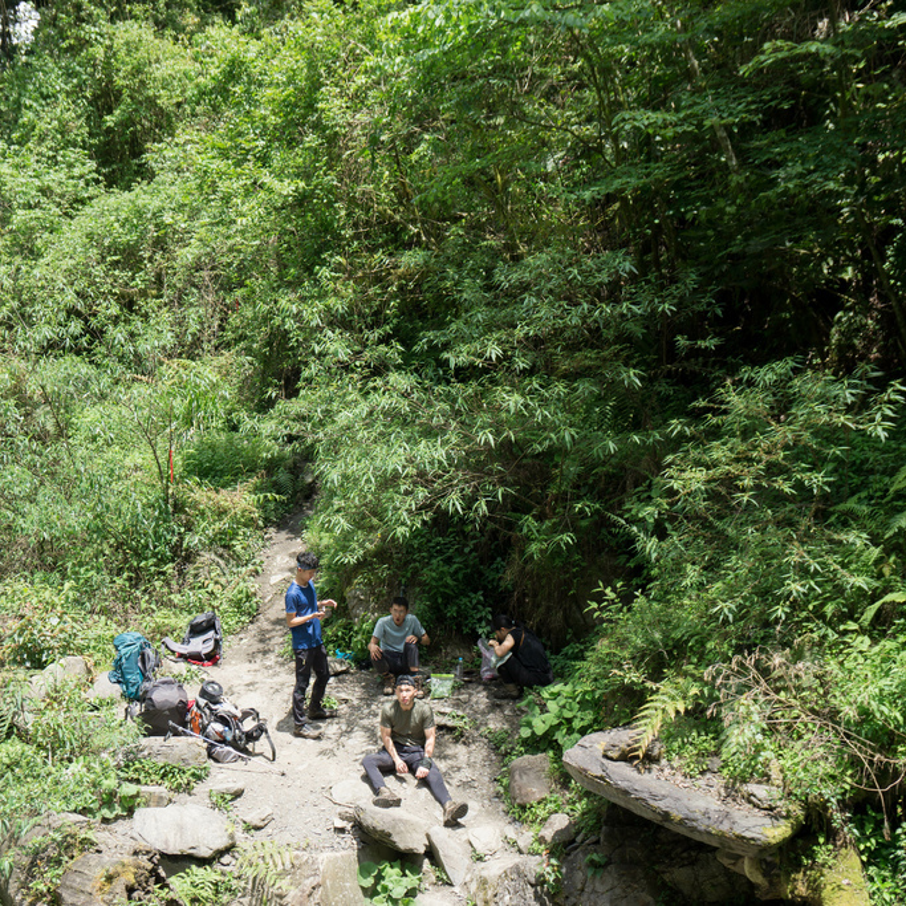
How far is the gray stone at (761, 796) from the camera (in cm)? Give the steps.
Edges: (742, 794), (781, 797)
Physical size ≈ 21.6 cm
Size in the image = sqrt((781 - 742)^2 + (797 - 794)^2) = 39 px
Focal length ≈ 780 px
Depth = focal length * physical size / size in the image = 780 * 21.6 / 39 = 432.0 cm
